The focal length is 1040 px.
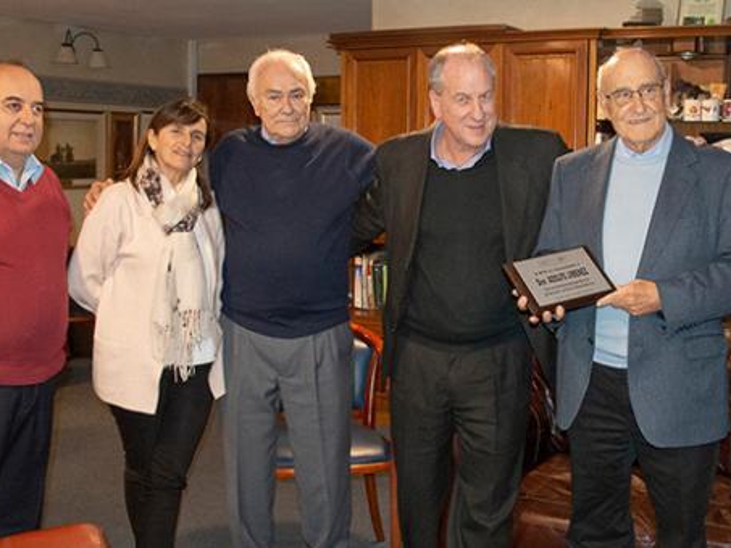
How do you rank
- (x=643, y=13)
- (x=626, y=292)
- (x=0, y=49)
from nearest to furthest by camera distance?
(x=626, y=292)
(x=643, y=13)
(x=0, y=49)

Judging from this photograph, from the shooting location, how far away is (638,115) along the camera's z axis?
90.5 inches

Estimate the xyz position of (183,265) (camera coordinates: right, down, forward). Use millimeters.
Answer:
(-491, -24, 2848)

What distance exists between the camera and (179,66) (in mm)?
9490

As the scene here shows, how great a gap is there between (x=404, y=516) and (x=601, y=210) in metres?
0.99

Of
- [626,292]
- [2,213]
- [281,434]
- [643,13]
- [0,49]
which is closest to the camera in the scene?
[626,292]

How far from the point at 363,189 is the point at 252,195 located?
30 centimetres

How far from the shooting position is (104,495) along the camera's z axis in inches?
177

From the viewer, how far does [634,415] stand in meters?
2.30

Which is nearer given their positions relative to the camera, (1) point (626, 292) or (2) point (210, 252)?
(1) point (626, 292)

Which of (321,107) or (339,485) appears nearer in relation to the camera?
(339,485)

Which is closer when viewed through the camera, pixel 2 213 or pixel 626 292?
pixel 626 292

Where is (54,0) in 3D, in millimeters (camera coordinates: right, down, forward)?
(-2023, -1780, 6911)

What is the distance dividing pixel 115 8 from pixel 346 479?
5.14m

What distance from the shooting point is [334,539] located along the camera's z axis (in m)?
3.00

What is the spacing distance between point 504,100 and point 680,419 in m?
3.08

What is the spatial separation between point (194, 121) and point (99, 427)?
320 centimetres

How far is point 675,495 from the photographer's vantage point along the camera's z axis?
7.61 feet

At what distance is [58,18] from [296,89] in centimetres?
567

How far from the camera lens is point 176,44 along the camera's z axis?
940cm

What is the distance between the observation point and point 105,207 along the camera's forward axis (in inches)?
111

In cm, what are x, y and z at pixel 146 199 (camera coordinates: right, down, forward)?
(-59, -20, 284)

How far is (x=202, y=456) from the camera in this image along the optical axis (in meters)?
4.98
